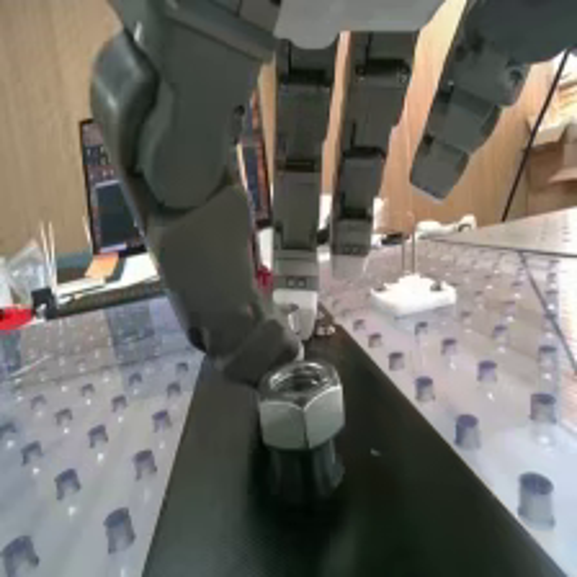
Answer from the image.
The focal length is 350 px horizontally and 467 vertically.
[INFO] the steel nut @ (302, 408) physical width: 17 mm
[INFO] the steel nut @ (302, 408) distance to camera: 73 mm
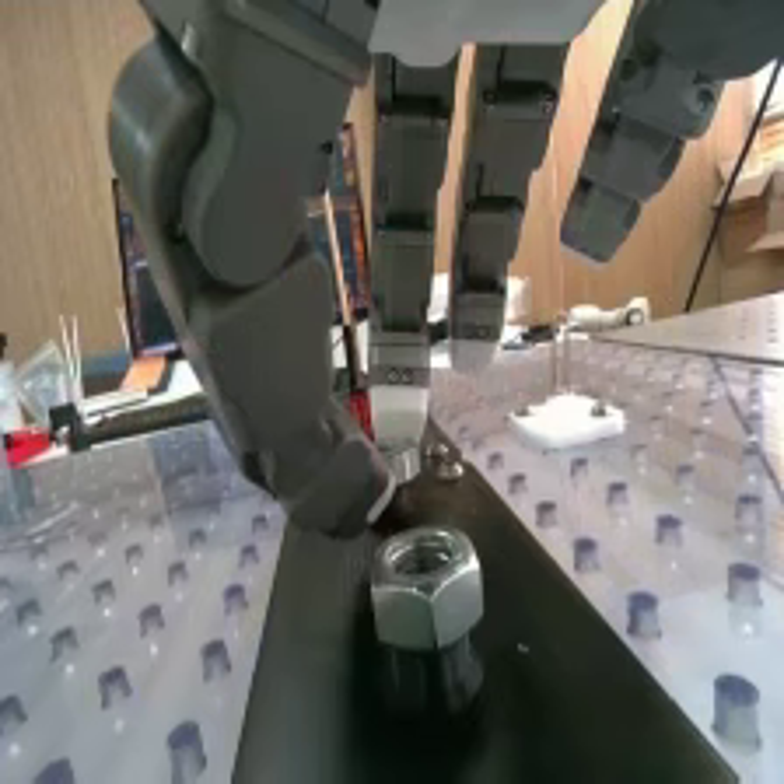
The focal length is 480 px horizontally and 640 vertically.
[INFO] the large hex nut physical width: 18 mm
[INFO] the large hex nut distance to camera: 77 mm
